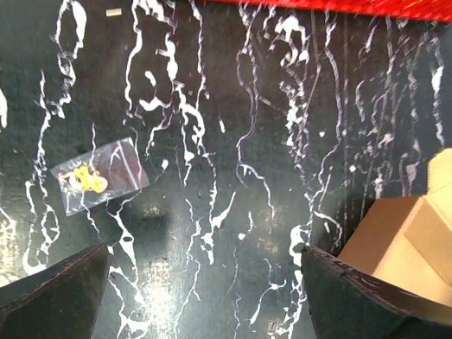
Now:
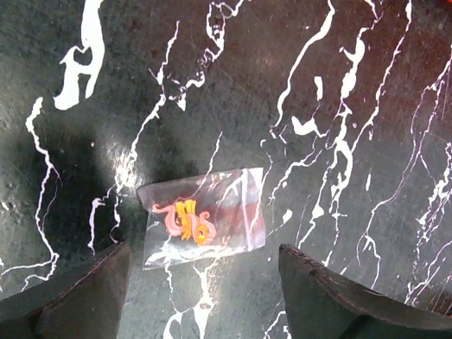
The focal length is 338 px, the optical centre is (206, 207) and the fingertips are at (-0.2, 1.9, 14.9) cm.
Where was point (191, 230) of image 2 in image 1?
[89, 184]
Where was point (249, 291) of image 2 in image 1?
[158, 223]
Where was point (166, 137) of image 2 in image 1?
[58, 136]
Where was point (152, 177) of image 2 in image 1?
[57, 161]
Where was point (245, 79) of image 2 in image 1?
[96, 89]
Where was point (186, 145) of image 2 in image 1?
[73, 137]
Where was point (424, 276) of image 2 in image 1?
[318, 185]
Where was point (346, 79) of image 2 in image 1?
[169, 67]
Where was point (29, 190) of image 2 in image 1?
out of view
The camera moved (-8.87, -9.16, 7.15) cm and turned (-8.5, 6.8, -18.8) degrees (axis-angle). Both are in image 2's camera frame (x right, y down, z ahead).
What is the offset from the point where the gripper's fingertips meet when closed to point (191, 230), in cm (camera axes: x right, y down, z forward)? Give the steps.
Match in image 1: (89, 184)
Lens distortion: small
Corrected for the turn = (89, 184) rotated by (8.5, -6.8, 18.8) degrees = (62, 84)
Disparity in y = 84 − 230 = -146 px
Pixels from centre = 84 − 207 = -123 px
Depth = (focal length × move down − pixels from centre × move ahead) / disparity = (338 × (-9.16) − (-123) × 7.15) / (-146) = (-3096.08 − (-879.45)) / (-146) = -2216.63 / (-146) = 15.2 cm
Right of the camera = (x − centre x) × depth / focal length = (191 − 206) × 15.2 / 338 = -0.7 cm
Down from the camera = (y − centre y) × depth / focal length = (230 − 207) × 15.2 / 338 = 1.0 cm
From the fingertips = (right, down, depth) − fingertips = (-0.7, 1.0, 15.2) − (-0.2, 1.9, 14.9) = (-0.5, -0.9, 0.3) cm
If I closed now, would that point be between the fingertips? maybe
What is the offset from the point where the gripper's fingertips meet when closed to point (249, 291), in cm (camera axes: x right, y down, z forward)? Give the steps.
Match in image 1: (158, 223)
Lens distortion: small
Corrected for the turn = (158, 223) rotated by (8.5, -6.8, 18.8) degrees = (122, 150)
Disparity in y = 150 − 291 = -141 px
Pixels from centre = 150 − 207 = -57 px
Depth = (focal length × move down − pixels from centre × move ahead) / disparity = (338 × (-9.16) − (-57) × 7.15) / (-141) = (-3096.08 − (-407.55)) / (-141) = -2688.53 / (-141) = 19.1 cm
Right of the camera = (x − centre x) × depth / focal length = (249 − 206) × 19.1 / 338 = 2.4 cm
Down from the camera = (y − centre y) × depth / focal length = (291 − 207) × 19.1 / 338 = 4.7 cm
From the fingertips = (right, down, depth) − fingertips = (2.4, 4.7, 19.1) − (-0.2, 1.9, 14.9) = (2.6, 2.8, 4.2) cm
If I closed now, would that point be between the fingertips? no
